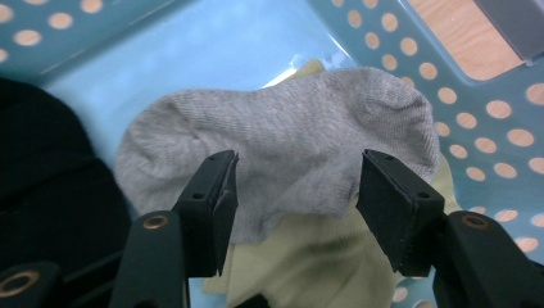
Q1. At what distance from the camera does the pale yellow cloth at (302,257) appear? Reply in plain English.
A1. The range from the camera to the pale yellow cloth at (302,257) is 136 millimetres.

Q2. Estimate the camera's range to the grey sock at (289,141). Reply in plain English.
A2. The distance from the camera to the grey sock at (289,141) is 126 millimetres.

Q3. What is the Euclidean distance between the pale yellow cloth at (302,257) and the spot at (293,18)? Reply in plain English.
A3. Straight-line distance, the pale yellow cloth at (302,257) to the spot at (293,18): 132 millimetres.

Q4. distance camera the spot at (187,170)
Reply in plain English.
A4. By my estimate, the spot at (187,170) is 117 millimetres from the camera.

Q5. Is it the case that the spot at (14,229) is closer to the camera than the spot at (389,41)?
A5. Yes

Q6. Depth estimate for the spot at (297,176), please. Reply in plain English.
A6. The camera sees the spot at (297,176) at a depth of 128 millimetres.

